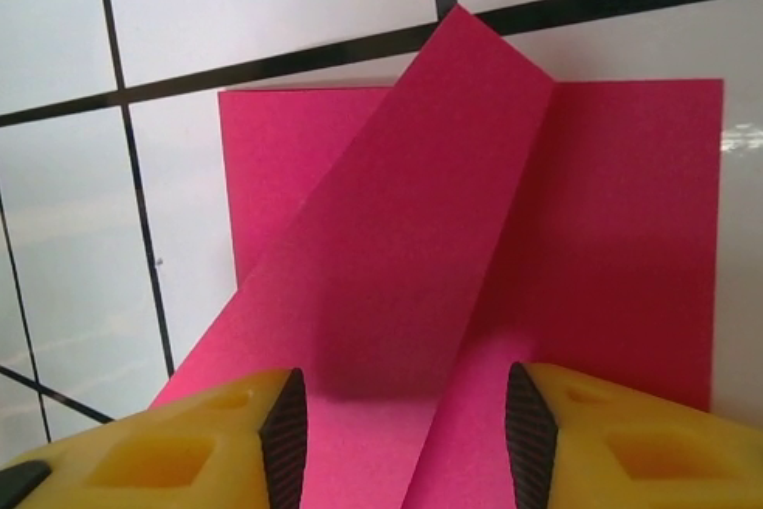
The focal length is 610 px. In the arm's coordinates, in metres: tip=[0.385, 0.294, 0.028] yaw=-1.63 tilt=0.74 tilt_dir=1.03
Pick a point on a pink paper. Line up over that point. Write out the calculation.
Pink paper: pixel (360, 295)
Spot straight below the gripper: (407, 397)
Gap right in the picture ≈ -0.004 m
Gap up in the picture ≈ 0.017 m
Picture right, in the arm's axes = (cos(yaw), sin(yaw)) = (cos(-1.63), sin(-1.63)) = (-0.059, -0.998)
Picture up, in the arm's axes = (-sin(yaw), cos(yaw)) = (0.998, -0.059)
Move = gap right × picture right + gap up × picture up = -0.004 × (-0.059, -0.998) + 0.017 × (0.998, -0.059) = (0.017, 0.003) m
New position = tip + move = (0.385, 0.294) + (0.017, 0.003) = (0.402, 0.297) m
Distance to move = √(0.017² + 0.003²) = 0.017 m
Already lined up (within 0.02 m)? 0.017 < 0.02, so yes
